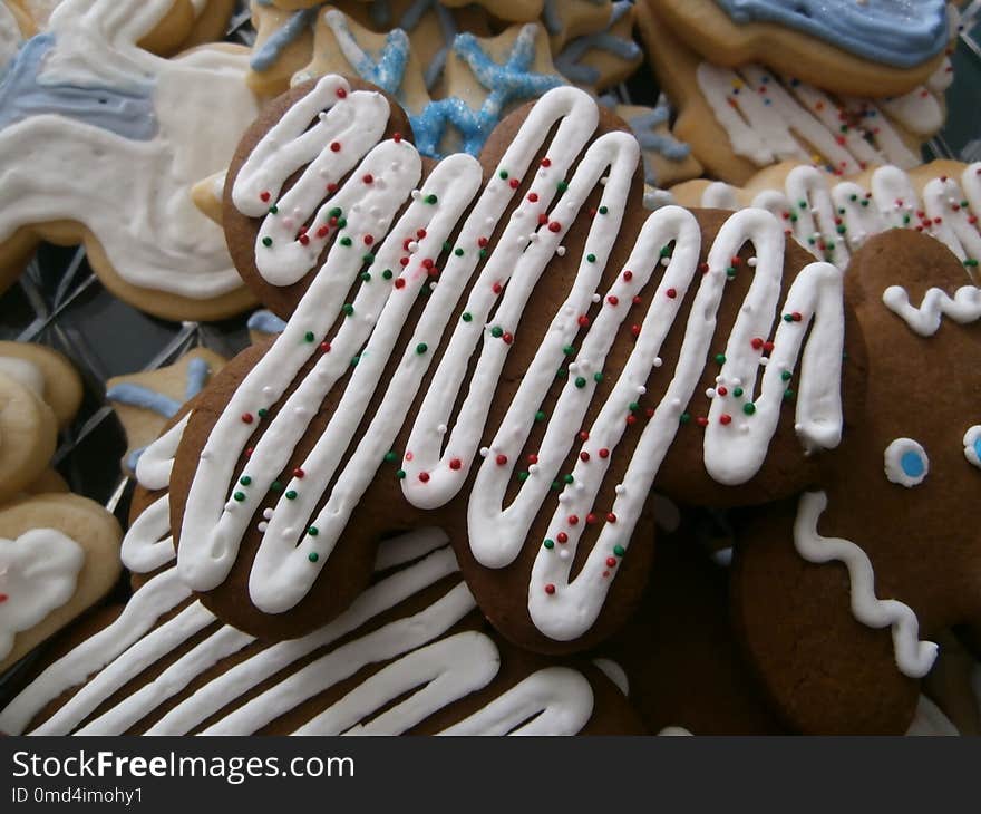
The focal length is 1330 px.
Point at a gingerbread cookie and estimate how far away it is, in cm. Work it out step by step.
Location: (484, 366)
Endpoints: (194, 416), (841, 316)
Apparent size = sqrt((841 - 194)**2 + (416 - 316)**2) = 655 px
Actual size ~ 9.8 cm
Distance = focal length * actual size / apparent size = 1330 * 9.8 / 655 = 19.9 cm
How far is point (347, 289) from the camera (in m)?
0.202
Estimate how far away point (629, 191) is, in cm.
21.0
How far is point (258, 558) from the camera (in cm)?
19.3
